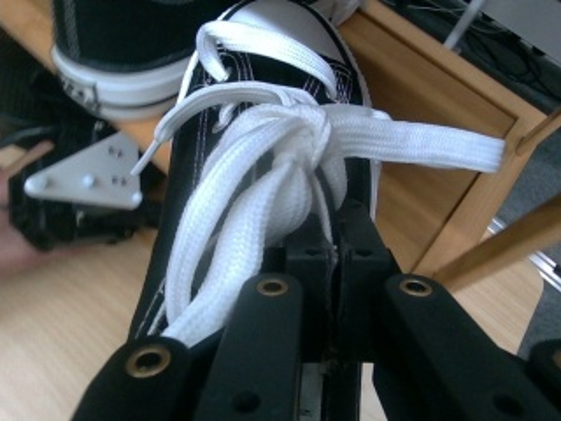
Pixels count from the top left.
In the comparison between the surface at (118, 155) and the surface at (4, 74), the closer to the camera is the surface at (118, 155).
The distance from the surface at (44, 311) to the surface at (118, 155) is 171 mm.
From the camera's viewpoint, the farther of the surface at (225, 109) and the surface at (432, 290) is the surface at (225, 109).
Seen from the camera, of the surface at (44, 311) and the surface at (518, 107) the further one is the surface at (44, 311).
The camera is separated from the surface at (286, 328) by 62 mm.
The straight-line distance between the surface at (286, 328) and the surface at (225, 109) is 99 mm.
